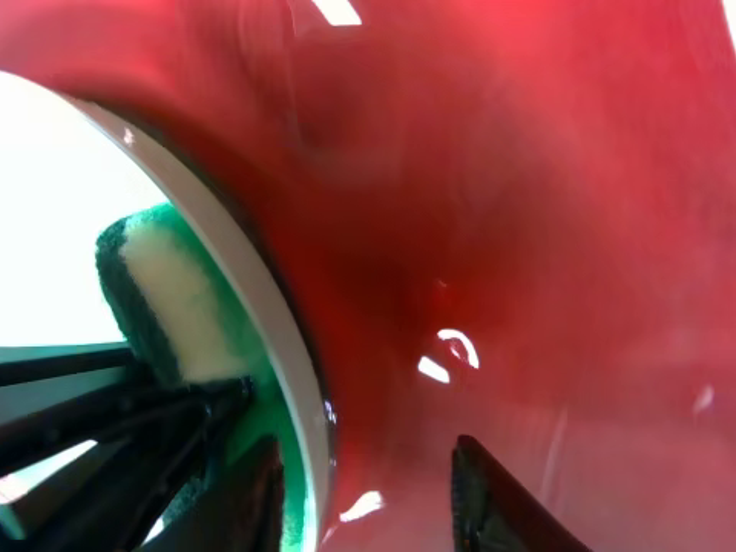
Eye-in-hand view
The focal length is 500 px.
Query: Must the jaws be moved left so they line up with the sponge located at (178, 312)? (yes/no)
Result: yes
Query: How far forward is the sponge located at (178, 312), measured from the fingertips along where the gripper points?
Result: 25mm
